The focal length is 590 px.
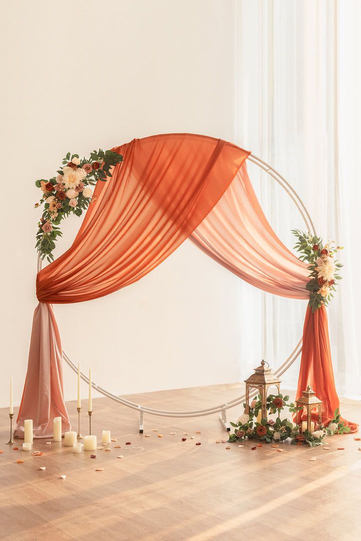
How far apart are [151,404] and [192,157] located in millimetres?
2425

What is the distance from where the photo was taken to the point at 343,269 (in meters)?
5.77

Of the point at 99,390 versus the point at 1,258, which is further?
the point at 1,258

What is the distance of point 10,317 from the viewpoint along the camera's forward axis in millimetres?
5445

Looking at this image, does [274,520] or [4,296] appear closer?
[274,520]

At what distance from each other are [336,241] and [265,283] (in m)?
1.79

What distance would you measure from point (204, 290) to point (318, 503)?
418 centimetres

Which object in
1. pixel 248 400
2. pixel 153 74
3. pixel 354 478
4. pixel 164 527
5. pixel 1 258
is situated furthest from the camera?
pixel 153 74

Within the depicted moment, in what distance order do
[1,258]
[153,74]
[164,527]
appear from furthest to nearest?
[153,74] → [1,258] → [164,527]

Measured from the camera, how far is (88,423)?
14.9 feet

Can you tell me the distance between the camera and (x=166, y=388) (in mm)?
6383

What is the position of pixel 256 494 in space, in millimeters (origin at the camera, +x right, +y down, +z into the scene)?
(374, 1095, 2883)

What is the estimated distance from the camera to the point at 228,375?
691cm

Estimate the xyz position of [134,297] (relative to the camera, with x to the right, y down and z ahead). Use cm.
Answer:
(-49, 28, 626)

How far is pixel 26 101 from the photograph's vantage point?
560 centimetres

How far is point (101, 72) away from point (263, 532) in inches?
194

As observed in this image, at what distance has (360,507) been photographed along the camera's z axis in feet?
8.84

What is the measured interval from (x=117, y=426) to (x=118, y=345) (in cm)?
167

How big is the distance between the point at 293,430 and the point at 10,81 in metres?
4.00

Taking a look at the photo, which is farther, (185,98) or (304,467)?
(185,98)

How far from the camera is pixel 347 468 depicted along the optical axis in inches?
131

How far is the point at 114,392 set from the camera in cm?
602

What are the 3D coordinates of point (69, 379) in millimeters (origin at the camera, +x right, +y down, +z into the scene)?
(-1070, 1055, 5703)
